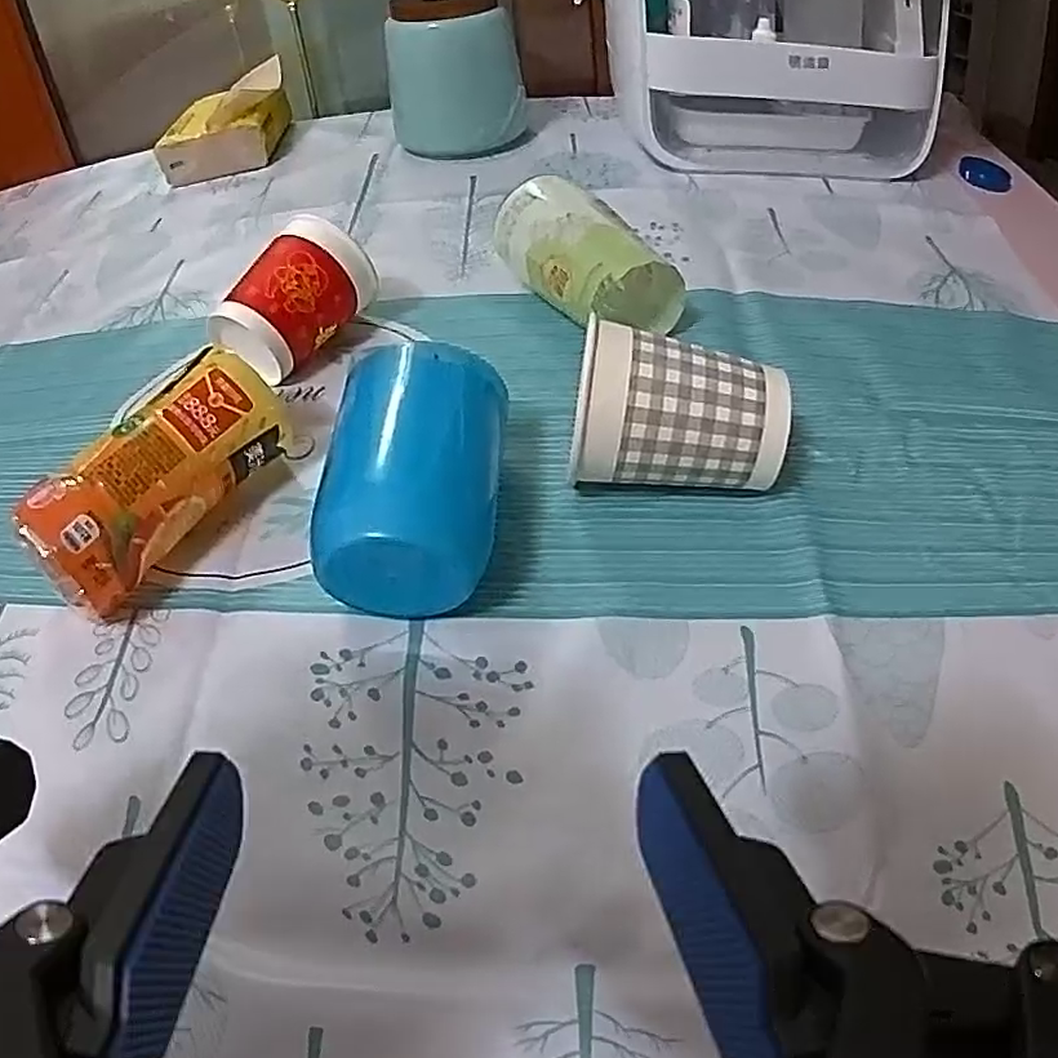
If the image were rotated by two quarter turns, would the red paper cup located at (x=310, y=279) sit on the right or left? right
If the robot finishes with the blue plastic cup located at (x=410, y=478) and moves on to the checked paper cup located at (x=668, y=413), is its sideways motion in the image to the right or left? right
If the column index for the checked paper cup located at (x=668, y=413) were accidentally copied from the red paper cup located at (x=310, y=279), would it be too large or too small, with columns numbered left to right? too small
